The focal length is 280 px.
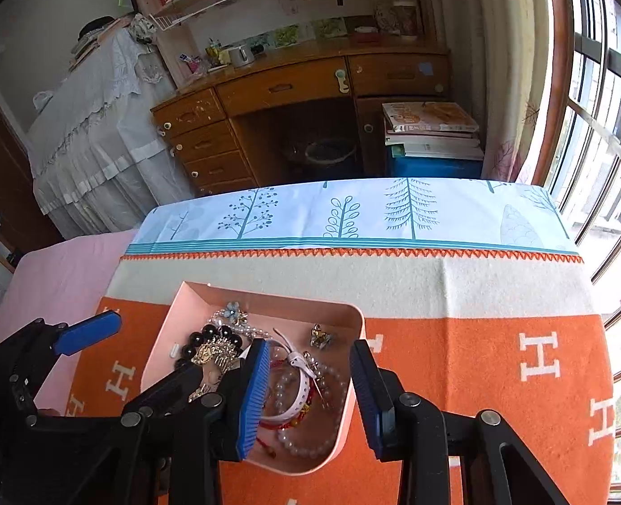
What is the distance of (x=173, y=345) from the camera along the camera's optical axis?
0.757 feet

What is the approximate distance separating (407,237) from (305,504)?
0.892ft

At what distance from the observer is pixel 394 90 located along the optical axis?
2.612 ft

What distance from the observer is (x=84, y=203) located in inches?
50.15

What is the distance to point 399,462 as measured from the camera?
151mm

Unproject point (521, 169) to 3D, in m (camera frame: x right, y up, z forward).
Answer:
(0.445, 0.191, 0.439)

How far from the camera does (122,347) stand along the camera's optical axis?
0.279 meters

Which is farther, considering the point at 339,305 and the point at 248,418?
the point at 339,305

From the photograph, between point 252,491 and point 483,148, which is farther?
point 483,148

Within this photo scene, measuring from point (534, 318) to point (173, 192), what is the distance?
58.29 inches

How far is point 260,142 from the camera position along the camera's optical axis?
120.6 centimetres

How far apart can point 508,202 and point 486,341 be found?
0.636 feet

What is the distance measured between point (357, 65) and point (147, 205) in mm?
1219

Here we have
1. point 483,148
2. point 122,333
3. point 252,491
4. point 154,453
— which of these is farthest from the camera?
point 483,148

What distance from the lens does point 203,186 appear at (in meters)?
1.301

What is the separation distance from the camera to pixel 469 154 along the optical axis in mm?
626

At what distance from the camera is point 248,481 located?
0.163 meters

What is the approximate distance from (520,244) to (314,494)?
316 millimetres

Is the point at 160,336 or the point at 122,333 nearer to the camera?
the point at 160,336

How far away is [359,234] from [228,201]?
0.215 m

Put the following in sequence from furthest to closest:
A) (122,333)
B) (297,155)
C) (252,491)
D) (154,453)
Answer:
(297,155) > (122,333) > (252,491) > (154,453)

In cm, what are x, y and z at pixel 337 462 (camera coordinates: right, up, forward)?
(2.1, -15.7, 16.3)

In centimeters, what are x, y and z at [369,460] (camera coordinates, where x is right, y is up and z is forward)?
(4.5, -15.3, 15.8)
